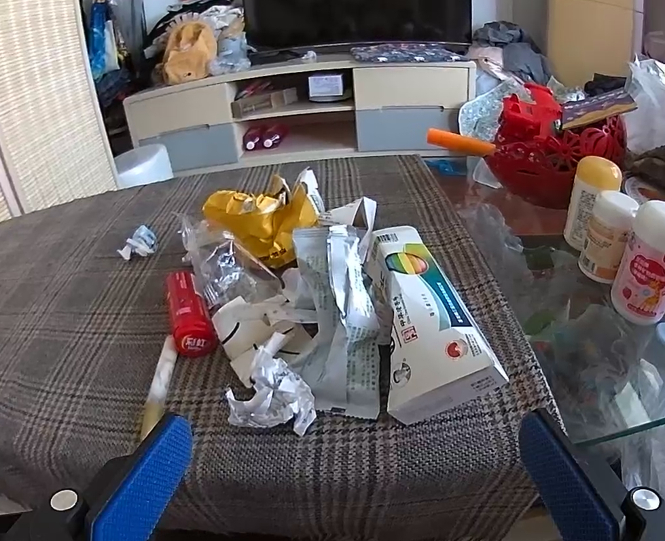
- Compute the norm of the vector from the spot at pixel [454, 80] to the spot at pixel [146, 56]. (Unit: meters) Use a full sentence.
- As the crow flies, the spot at pixel [454, 80] to the spot at pixel [146, 56] is 1.384 meters.
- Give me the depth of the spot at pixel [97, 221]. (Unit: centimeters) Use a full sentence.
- The spot at pixel [97, 221] has a depth from the camera of 55.9 centimeters.
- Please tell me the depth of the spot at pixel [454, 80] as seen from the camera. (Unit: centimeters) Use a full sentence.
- From the lens, the spot at pixel [454, 80] is about 142.2 centimeters away.
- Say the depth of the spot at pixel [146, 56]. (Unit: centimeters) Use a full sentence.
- The estimated depth of the spot at pixel [146, 56] from the camera is 156.6 centimeters.
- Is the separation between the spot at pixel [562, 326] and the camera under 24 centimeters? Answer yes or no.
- no
